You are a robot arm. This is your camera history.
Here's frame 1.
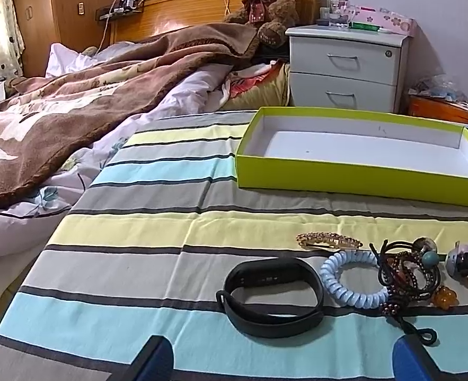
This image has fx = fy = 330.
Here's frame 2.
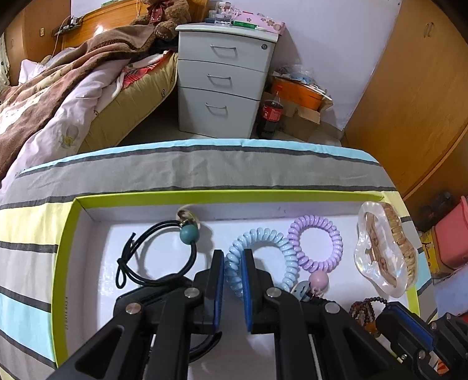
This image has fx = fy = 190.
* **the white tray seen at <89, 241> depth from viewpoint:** 0.111m.
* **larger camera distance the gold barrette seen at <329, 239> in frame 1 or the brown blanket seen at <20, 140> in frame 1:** The brown blanket.
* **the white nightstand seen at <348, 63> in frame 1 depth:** 1.005m.
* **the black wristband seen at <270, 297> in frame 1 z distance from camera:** 0.201m.
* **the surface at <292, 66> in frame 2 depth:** 0.916m.
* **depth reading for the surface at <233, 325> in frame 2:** 0.099m.
